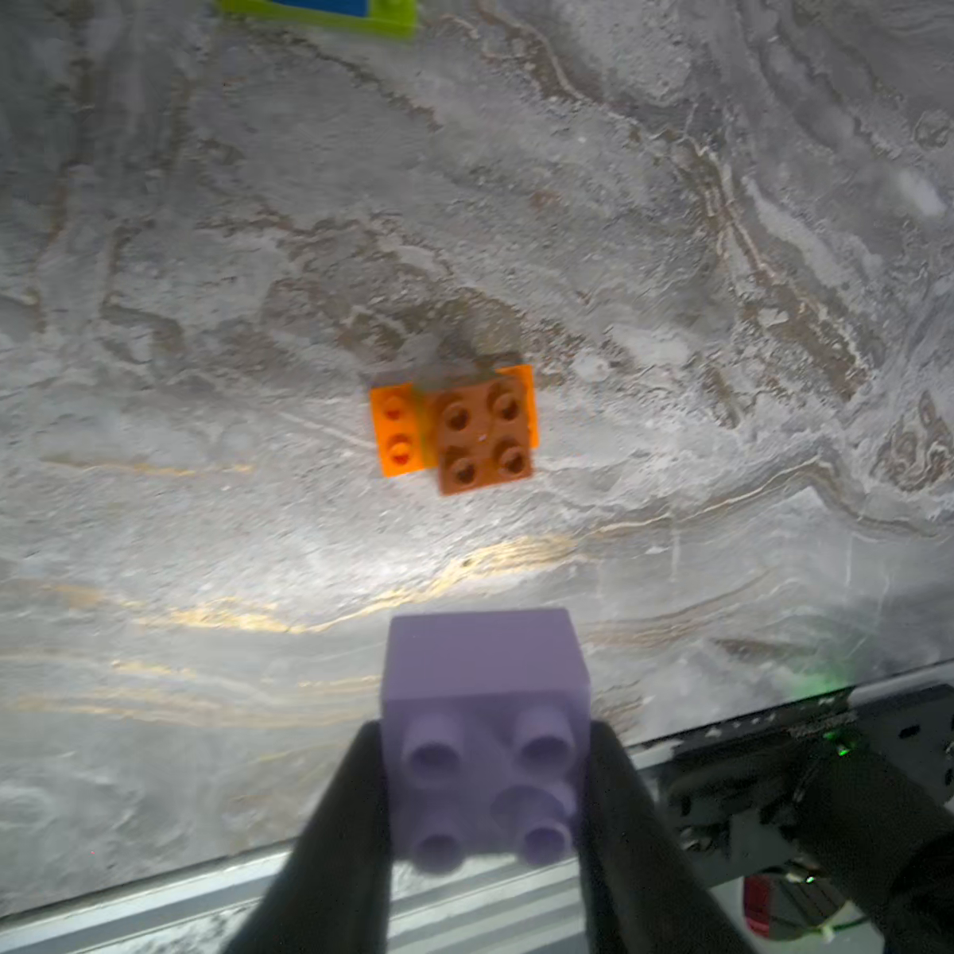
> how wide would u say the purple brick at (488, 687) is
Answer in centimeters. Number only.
3.0
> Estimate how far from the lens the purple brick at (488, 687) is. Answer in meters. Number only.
0.077
